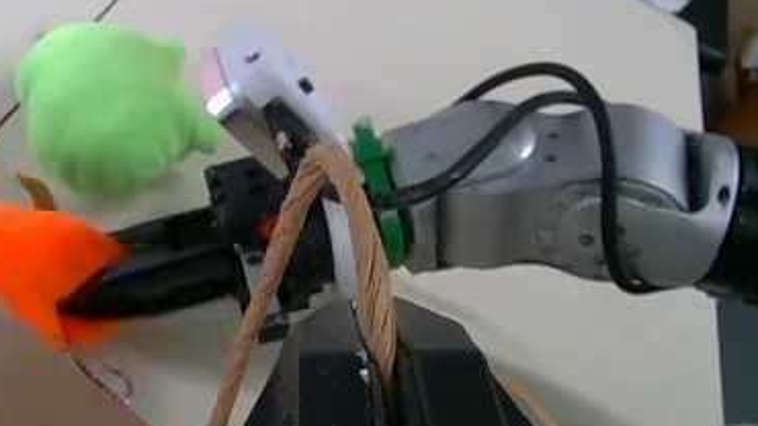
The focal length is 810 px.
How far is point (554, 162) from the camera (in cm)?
28.4
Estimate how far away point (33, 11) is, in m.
0.43
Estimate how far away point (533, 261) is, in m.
0.31
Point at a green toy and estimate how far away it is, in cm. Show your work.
Position in the image: (115, 117)
Edges: (72, 25), (146, 182)
Span in the image = √((146 − 72)² + (182 − 25)²) = 174 px
Physical span ≈ 7.9 cm
Distance = focal length × physical span / span in the image = 810 × 7.9 / 174 = 36.8 cm
